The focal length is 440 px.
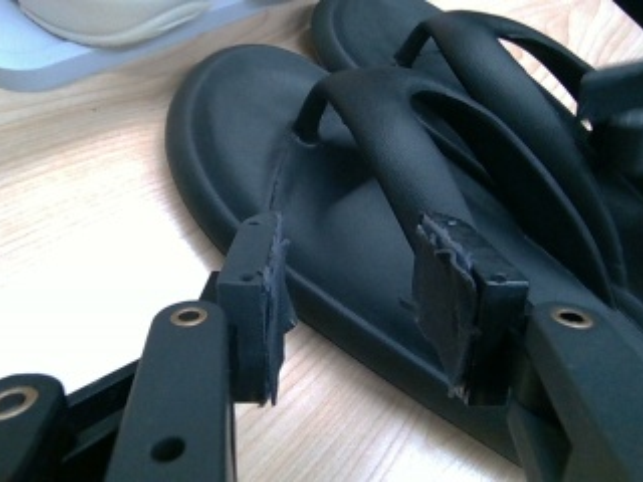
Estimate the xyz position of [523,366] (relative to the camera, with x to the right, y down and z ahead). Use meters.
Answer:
(0.035, 0.022, 0.076)

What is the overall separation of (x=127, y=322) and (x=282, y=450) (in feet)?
0.235

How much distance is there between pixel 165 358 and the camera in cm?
6.3

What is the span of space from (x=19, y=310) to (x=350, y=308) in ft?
0.380

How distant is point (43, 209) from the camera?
0.159 metres

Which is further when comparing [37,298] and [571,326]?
[37,298]

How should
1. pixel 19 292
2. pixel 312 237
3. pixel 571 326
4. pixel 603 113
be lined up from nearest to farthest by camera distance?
pixel 571 326
pixel 19 292
pixel 312 237
pixel 603 113

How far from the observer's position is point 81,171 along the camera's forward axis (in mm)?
171

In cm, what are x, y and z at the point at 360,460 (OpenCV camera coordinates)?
(1.4, 8.2, 16.2)

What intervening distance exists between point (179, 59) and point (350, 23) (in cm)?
10.3

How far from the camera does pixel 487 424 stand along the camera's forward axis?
0.559 feet

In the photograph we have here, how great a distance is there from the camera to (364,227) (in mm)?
192

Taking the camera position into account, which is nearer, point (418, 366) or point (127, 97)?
point (418, 366)

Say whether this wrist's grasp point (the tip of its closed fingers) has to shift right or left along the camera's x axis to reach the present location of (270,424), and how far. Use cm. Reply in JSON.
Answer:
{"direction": "left", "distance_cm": 2.5}

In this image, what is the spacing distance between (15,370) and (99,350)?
0.025 m

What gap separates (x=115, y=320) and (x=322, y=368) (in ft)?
0.260

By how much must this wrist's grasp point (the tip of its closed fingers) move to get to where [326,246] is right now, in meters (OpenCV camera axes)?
(-0.004, 0.000, 0.068)

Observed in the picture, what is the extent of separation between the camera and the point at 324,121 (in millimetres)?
208

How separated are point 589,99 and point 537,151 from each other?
0.108ft

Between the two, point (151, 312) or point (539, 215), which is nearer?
point (151, 312)

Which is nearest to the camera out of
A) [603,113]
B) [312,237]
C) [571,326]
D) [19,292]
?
[571,326]

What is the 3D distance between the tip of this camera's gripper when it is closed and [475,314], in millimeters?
41

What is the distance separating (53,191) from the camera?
163 mm

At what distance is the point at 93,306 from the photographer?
0.496 feet

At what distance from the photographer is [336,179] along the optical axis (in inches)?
7.78

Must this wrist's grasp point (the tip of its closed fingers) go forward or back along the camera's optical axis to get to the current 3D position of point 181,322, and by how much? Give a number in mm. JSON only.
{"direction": "back", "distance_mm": 41}

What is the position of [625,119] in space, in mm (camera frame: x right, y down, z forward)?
(131, -52, 191)
